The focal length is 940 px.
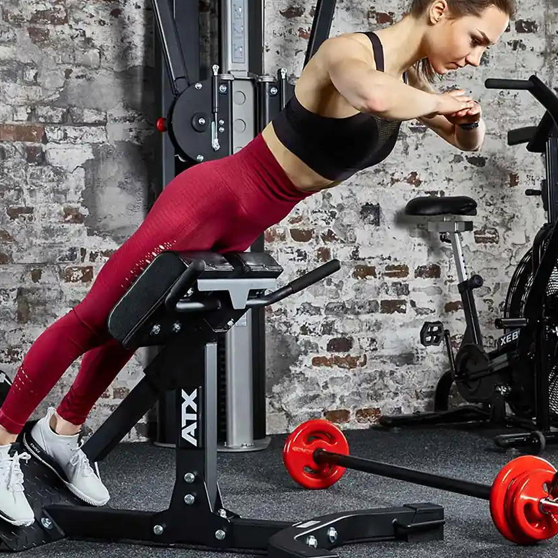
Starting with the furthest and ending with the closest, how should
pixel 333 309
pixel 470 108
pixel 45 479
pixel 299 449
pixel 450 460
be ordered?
pixel 333 309 → pixel 450 460 → pixel 299 449 → pixel 45 479 → pixel 470 108

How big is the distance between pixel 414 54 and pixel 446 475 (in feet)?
5.45

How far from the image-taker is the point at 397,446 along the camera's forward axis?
3949 millimetres

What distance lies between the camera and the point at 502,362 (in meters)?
4.03

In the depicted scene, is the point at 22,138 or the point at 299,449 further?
the point at 22,138

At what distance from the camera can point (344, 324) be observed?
4.50 meters

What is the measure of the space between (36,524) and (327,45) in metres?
1.39

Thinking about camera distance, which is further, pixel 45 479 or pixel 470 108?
pixel 45 479

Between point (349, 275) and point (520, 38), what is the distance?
1566 millimetres

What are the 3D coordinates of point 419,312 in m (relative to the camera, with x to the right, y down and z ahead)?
(0.69, 0.16, 4.63)

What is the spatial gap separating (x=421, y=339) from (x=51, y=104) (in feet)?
6.62

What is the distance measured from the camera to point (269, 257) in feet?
7.46

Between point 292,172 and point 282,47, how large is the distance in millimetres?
2327

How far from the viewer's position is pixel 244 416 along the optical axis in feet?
12.9

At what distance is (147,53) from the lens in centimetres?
418

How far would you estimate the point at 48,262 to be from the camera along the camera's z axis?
4.01 meters

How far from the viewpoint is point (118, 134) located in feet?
13.5

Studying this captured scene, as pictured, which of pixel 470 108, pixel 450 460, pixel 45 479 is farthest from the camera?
pixel 450 460

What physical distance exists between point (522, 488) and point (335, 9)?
285cm

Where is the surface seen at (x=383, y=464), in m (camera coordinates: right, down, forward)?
(0.29, 0.52, 2.65)

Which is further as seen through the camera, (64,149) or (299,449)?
(64,149)

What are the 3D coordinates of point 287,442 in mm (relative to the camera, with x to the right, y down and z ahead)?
(28, 539, 3107)

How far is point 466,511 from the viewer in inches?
109
